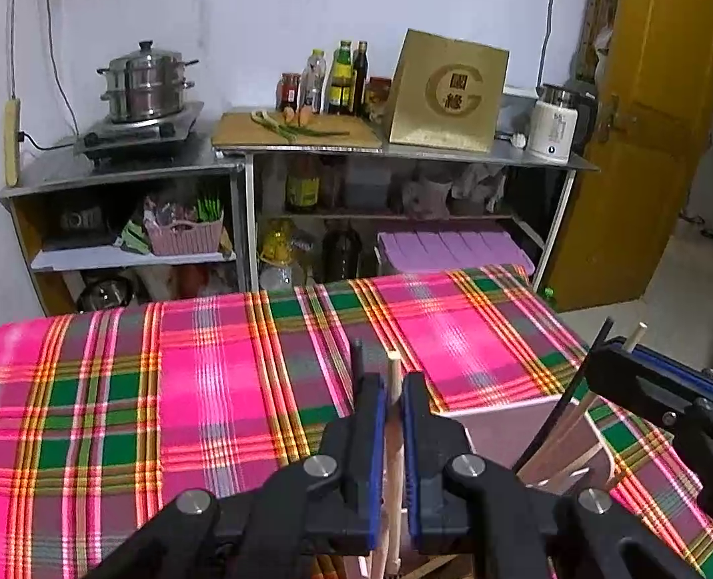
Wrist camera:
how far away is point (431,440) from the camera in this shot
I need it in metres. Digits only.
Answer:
0.089
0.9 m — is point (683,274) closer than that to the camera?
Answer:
no
